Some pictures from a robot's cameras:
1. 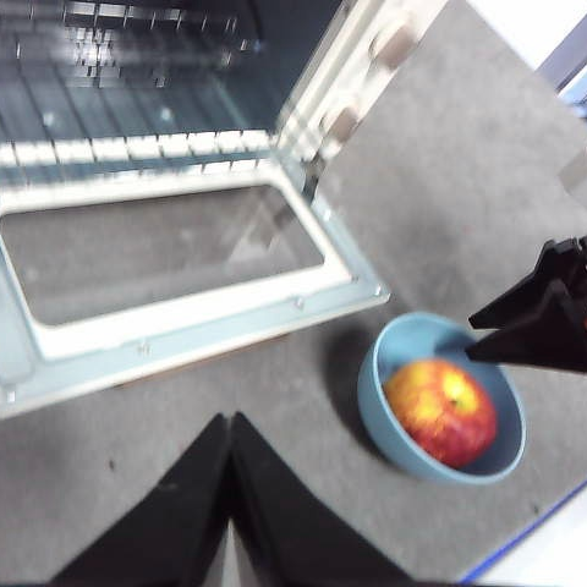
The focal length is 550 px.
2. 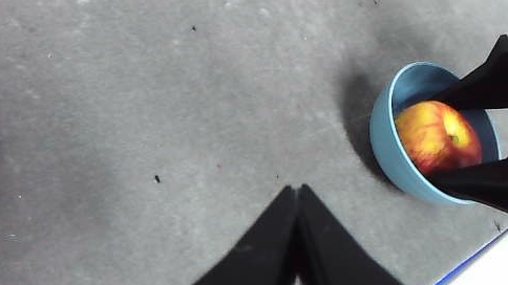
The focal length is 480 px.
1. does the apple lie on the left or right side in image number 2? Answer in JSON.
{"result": "right"}
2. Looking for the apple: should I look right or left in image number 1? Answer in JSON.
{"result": "right"}
